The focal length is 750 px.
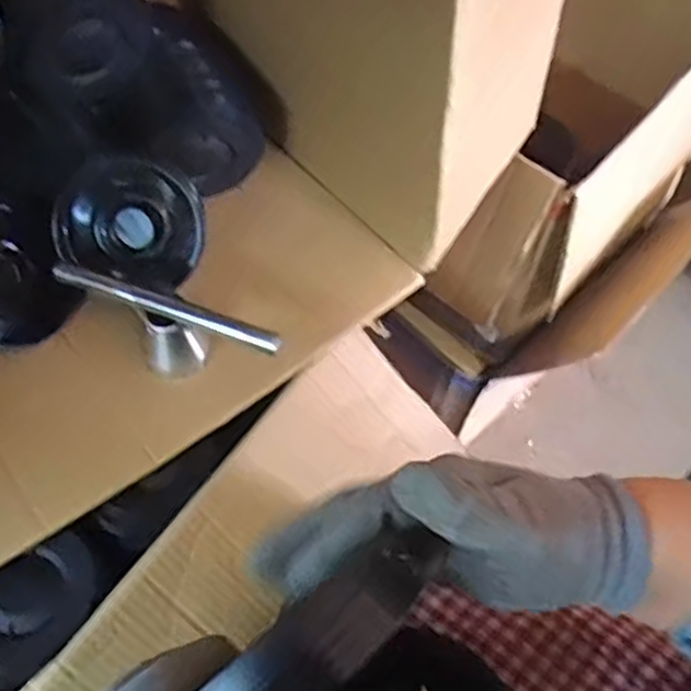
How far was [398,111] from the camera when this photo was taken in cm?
64.5

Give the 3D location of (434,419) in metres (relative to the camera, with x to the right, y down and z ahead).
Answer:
(0.084, 0.070, 0.708)

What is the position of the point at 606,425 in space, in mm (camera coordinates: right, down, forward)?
(512, 157, 1479)

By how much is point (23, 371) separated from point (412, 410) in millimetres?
341

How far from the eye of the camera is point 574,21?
45.31 inches

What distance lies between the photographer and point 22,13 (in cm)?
56.7

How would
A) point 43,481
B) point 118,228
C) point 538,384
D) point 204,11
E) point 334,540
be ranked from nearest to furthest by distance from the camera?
point 334,540 < point 43,481 < point 118,228 < point 204,11 < point 538,384

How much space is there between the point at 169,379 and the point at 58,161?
20.4 cm

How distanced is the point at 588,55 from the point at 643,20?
4.29 inches

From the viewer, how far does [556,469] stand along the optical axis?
1.403 m

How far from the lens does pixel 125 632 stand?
1.758 feet

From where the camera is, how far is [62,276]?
61.2cm

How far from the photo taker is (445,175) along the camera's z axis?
0.574m

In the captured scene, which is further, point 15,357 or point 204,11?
point 204,11

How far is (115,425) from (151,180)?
0.207m

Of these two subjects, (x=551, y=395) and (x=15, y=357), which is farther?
(x=551, y=395)

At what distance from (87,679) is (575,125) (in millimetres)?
1150

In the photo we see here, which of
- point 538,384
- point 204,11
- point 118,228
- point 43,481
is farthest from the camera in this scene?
point 538,384

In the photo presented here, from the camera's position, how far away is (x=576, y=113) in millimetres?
1281

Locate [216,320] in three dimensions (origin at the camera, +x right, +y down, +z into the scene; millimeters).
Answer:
(-101, -20, 581)

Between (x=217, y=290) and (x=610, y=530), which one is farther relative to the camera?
(x=217, y=290)

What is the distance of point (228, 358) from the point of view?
25.10 inches

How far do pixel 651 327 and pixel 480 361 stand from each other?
0.690 m
